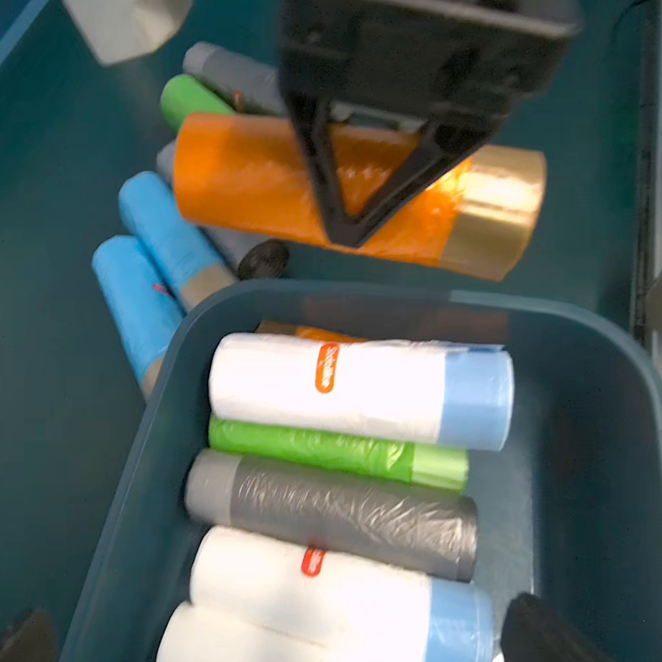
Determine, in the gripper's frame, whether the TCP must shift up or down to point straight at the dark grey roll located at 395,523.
down
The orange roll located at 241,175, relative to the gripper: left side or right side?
left
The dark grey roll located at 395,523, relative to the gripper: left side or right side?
right
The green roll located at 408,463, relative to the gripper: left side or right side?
right
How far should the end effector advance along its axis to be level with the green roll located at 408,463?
12.6 centimeters
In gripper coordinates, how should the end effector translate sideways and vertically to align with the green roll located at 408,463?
right: 7.5 centimeters; down: 6.8 centimeters
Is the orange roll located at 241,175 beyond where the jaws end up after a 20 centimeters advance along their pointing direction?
no
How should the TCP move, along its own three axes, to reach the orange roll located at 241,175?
left: 1.2 centimeters; up: 6.6 centimeters; forward: 14.1 centimeters
